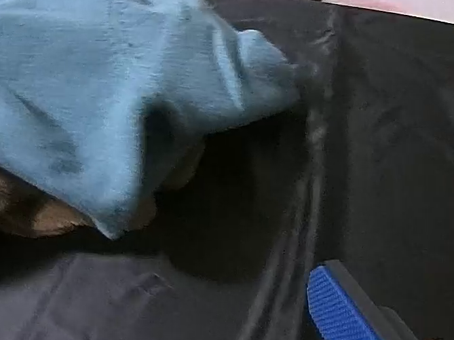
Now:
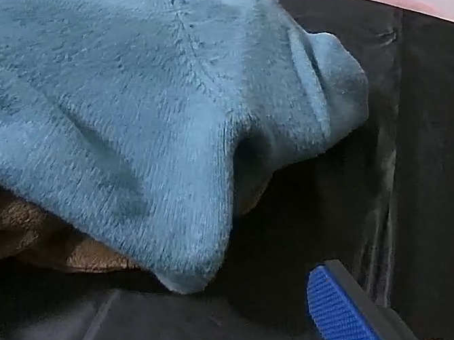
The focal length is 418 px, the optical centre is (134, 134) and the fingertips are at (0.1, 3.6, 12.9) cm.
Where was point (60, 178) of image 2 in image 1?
[13, 149]
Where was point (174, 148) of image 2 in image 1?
[103, 123]
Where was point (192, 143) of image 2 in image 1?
[116, 118]
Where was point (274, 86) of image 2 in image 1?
[189, 73]
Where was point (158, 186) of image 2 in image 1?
[90, 151]
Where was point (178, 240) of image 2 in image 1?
[101, 187]
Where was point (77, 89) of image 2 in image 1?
[32, 84]
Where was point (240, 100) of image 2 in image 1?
[151, 83]
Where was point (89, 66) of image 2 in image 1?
[41, 66]
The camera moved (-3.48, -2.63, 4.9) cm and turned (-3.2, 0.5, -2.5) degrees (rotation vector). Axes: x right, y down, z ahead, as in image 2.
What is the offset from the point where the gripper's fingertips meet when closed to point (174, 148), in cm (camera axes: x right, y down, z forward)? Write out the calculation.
In image 1: (103, 123)
Lens distortion: small
With the camera's turn undone = (103, 123) rotated by (3.2, -0.5, 2.5) degrees = (100, 98)
Disparity in x = 100 - 174 = -74 px
Pixels from centre = 100 - 134 = -34 px
Depth = (focal length * move right - pixels from centre * move ahead) / disparity = (418 * (-3.48) - (-34) * 4.9) / (-74) = (-1454.64 - (-166.6)) / (-74) = -1288.04 / (-74) = 17.4 cm
Right of the camera = (x - centre x) * depth / focal length = (174 - 134) * 17.4 / 418 = 1.7 cm
Down from the camera = (y - centre y) * depth / focal length = (148 - 134) * 17.4 / 418 = 0.6 cm
From the fingertips = (right, down, depth) - fingertips = (1.7, 0.6, 17.4) - (0.1, 3.6, 12.9) = (1.6, -3.0, 4.5) cm
Between the fingers? no
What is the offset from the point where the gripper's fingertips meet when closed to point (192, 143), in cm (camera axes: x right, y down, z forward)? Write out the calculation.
In image 1: (116, 118)
Lens distortion: small
With the camera's turn undone = (116, 118) rotated by (3.2, -0.5, 2.5) degrees = (113, 94)
Disparity in x = 113 - 192 = -79 px
Pixels from centre = 113 - 134 = -21 px
Depth = (focal length * move right - pixels from centre * move ahead) / disparity = (418 * (-3.48) - (-21) * 4.9) / (-79) = (-1454.64 - (-102.9)) / (-79) = -1351.74 / (-79) = 17.1 cm
Right of the camera = (x - centre x) * depth / focal length = (192 - 134) * 17.1 / 418 = 2.4 cm
Down from the camera = (y - centre y) * depth / focal length = (143 - 134) * 17.1 / 418 = 0.4 cm
From the fingertips = (right, down, depth) - fingertips = (2.4, 0.4, 17.1) - (0.1, 3.6, 12.9) = (2.3, -3.2, 4.2) cm
Between the fingers? no
